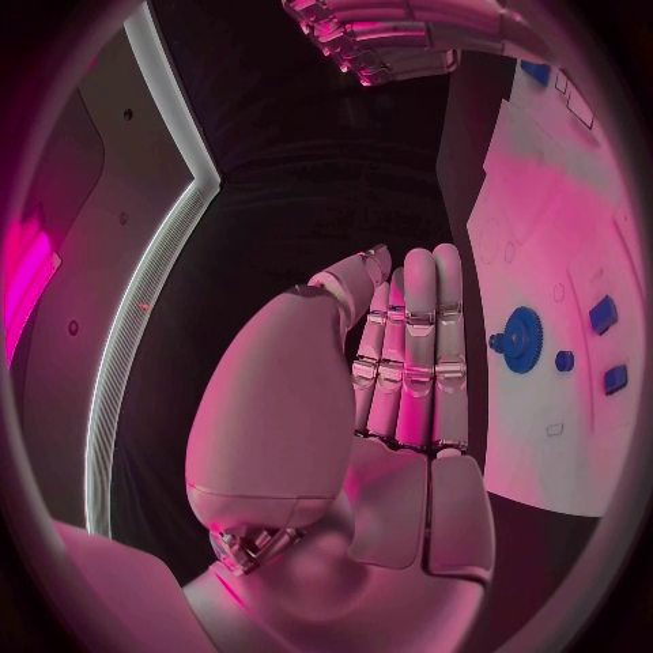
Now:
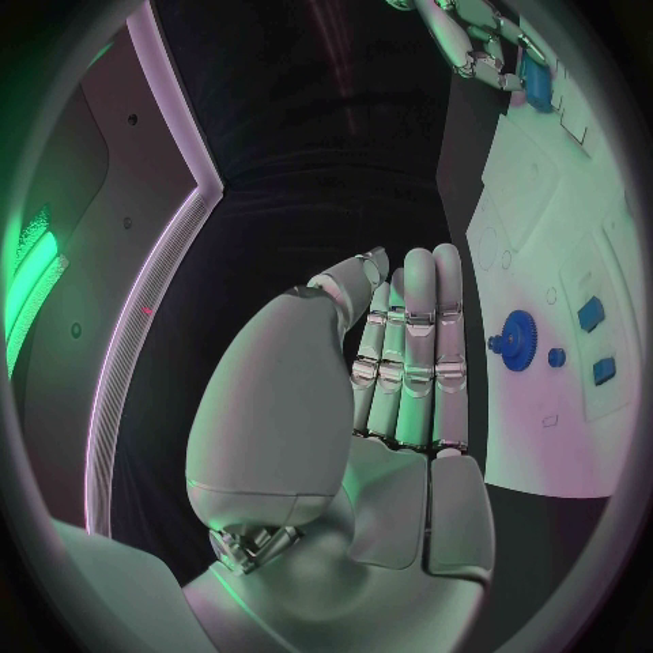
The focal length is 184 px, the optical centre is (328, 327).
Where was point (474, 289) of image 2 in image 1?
[475, 283]
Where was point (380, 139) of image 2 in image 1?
[379, 129]
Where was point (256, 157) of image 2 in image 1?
[253, 149]
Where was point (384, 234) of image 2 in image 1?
[383, 226]
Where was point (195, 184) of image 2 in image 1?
[191, 177]
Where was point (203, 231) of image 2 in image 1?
[200, 225]
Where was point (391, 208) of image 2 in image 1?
[390, 200]
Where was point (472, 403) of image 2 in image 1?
[472, 403]
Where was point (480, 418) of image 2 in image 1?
[480, 419]
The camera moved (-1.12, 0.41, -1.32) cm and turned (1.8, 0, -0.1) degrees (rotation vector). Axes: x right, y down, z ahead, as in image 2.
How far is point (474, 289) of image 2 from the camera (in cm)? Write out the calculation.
Match in image 1: (475, 283)
Lens distortion: too large to triangulate
Depth ≈ 28.9 cm
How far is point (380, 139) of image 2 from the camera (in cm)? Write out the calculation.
Match in image 1: (379, 129)
Lens distortion: too large to triangulate
Depth ≈ 85.2 cm
